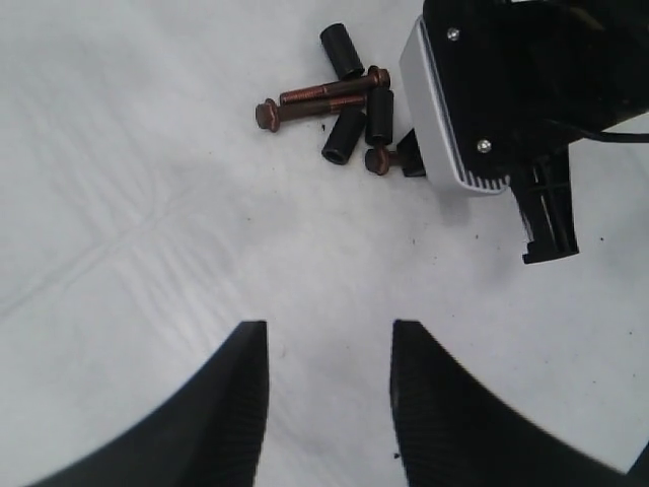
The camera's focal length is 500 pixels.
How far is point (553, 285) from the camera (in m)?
0.35
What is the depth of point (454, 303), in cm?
32.2
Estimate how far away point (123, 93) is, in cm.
28.5
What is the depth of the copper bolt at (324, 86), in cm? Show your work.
Real span ≈ 7.5 cm
Edge pixels: (279, 96), (389, 74)
Apparent span = √((389 - 279)² + (96 - 74)²) = 112 px
Depth = focal length × real span / apparent span = 500 × 7.5 / 112 = 33.5 cm
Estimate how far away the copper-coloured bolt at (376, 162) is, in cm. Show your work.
Real span ≈ 1.9 cm
Edge pixels: (367, 168), (392, 152)
Apparent span = √((392 - 367)² + (168 - 152)²) = 30 px
Depth = focal length × real span / apparent span = 500 × 1.9 / 30 = 31.7 cm
